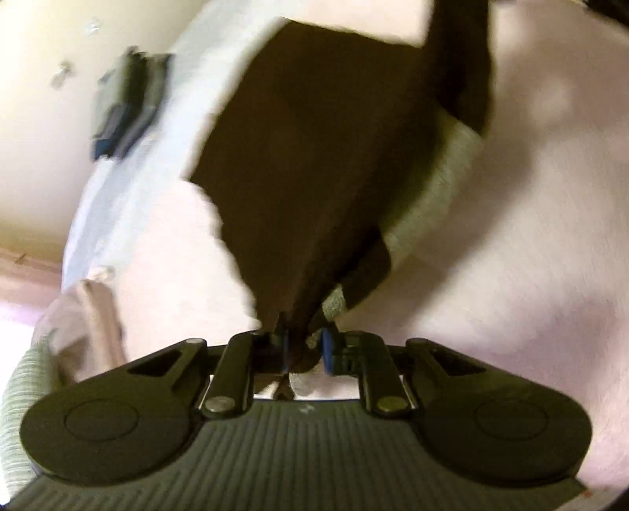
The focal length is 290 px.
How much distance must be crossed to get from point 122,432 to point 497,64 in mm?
310

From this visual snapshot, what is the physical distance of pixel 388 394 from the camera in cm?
7.0

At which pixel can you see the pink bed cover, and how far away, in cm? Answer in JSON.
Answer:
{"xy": [511, 235], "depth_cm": 15.4}

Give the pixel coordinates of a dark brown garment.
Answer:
(314, 157)

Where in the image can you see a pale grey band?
(432, 204)

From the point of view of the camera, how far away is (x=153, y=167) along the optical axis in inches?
21.96

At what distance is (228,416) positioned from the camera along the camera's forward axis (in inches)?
2.47

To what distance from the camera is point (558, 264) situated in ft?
0.43

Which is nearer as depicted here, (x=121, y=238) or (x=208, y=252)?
(x=208, y=252)

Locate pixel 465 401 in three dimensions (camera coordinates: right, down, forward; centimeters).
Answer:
(3.9, 3.6, 6.3)

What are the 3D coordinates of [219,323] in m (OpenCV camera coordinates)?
(-0.102, 0.064, 0.303)

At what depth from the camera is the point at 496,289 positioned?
0.509 ft

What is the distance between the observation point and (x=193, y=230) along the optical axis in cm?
37.7

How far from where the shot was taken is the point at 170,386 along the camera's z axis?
6.9 cm

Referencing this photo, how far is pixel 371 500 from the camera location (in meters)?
0.04

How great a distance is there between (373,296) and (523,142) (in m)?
0.16

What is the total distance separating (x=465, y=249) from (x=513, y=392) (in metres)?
0.13

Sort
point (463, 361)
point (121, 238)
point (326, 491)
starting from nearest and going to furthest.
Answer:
point (326, 491) < point (463, 361) < point (121, 238)

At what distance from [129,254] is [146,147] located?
30.0 centimetres

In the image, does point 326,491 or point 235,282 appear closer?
point 326,491
